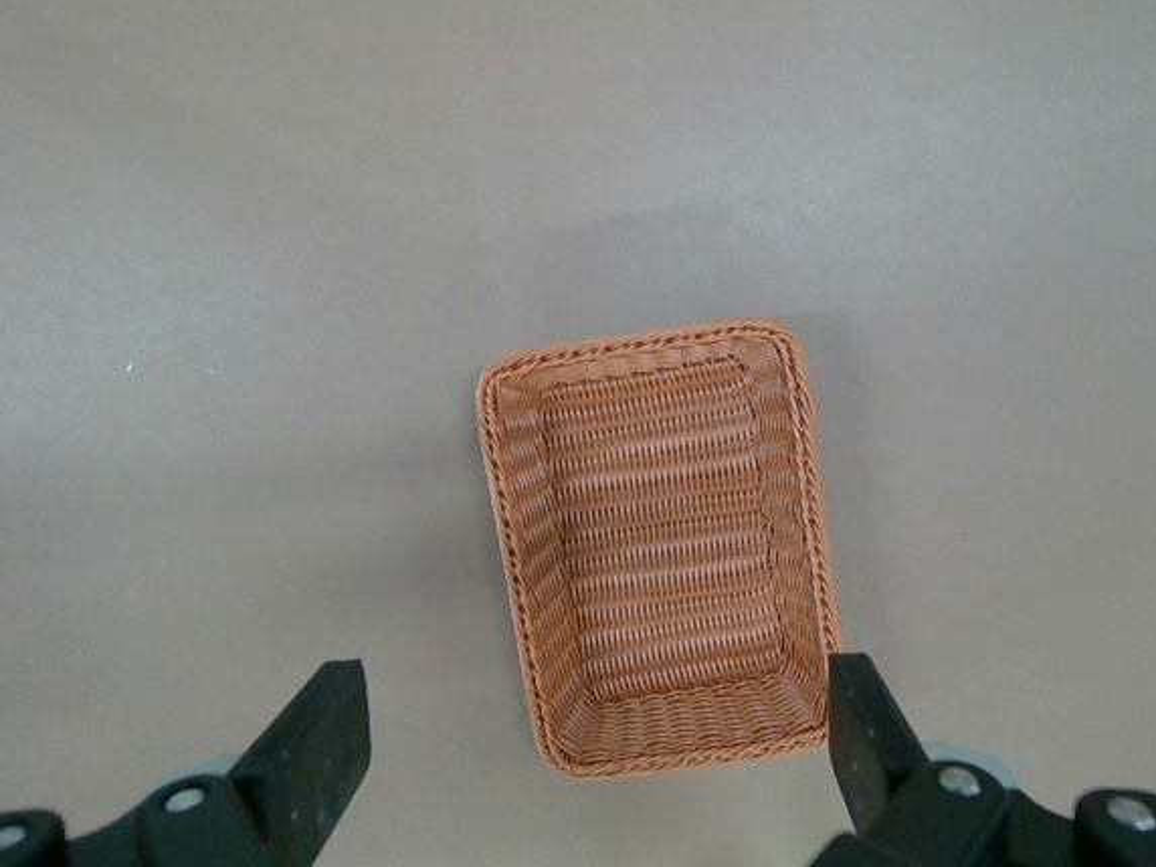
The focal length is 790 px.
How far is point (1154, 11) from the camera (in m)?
0.58
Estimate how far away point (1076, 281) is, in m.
0.60
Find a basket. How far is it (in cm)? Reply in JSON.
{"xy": [653, 467], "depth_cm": 63.3}
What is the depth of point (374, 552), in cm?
65.5
